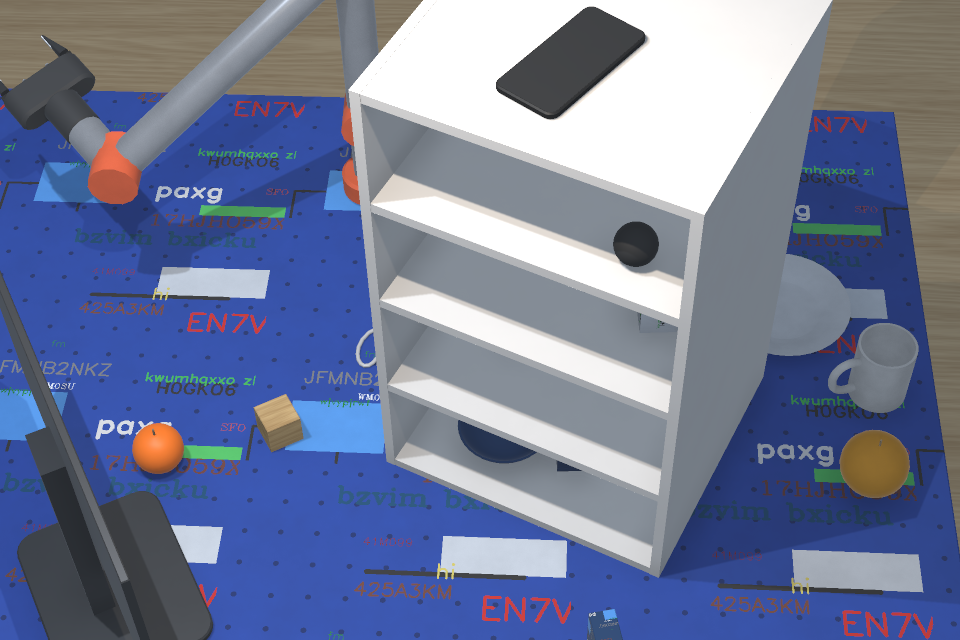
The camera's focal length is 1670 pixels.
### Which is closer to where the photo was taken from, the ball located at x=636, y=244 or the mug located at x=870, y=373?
the ball

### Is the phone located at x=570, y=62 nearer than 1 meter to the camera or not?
no

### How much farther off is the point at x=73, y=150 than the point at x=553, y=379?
0.47 meters

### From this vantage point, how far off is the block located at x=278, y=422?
1.96 meters

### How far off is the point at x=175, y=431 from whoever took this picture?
1.96 meters

